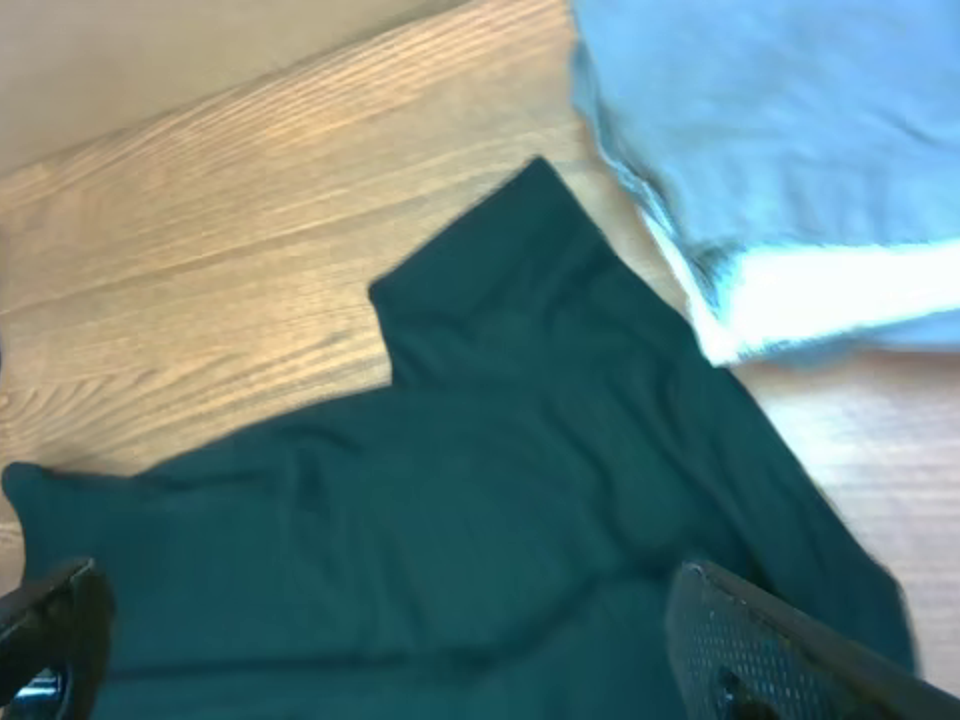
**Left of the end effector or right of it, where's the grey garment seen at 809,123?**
right

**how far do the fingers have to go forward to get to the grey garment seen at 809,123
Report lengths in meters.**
roughly 0.239 meters

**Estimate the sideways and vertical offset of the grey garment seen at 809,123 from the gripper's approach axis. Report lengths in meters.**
right 0.189 meters / up 0.047 meters

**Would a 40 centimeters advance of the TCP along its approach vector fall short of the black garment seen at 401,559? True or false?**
false

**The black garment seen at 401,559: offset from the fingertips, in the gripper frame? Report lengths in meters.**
right 0.007 meters / down 0.231 meters / forward 0.266 meters

